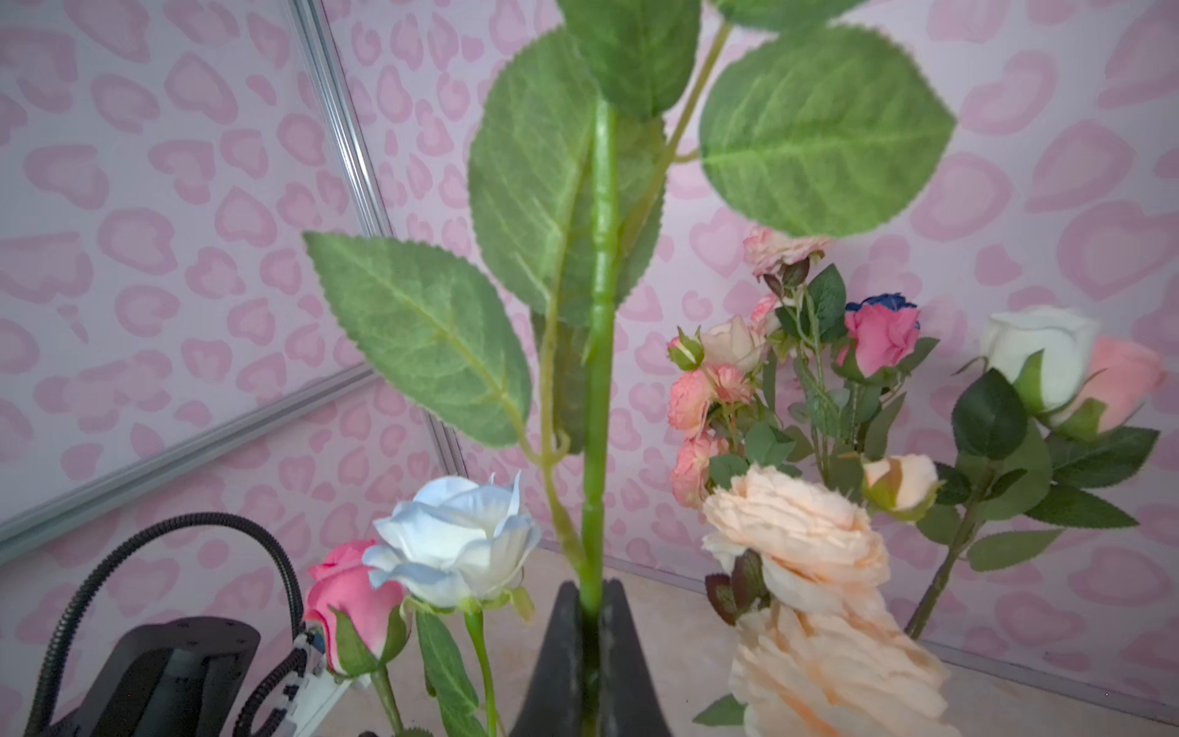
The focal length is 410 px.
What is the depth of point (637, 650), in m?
0.072
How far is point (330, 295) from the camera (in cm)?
7.6
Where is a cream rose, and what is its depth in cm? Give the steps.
Position in the image: (817, 541)
Edges: (778, 598), (826, 490)
Span in pixels = √((826 − 778)² + (598 − 490)²) = 118 px
Real span ≈ 4.7 cm
Distance = focal length × real span / span in pixels = 410 × 4.7 / 118 = 16.3 cm
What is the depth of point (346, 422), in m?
0.711
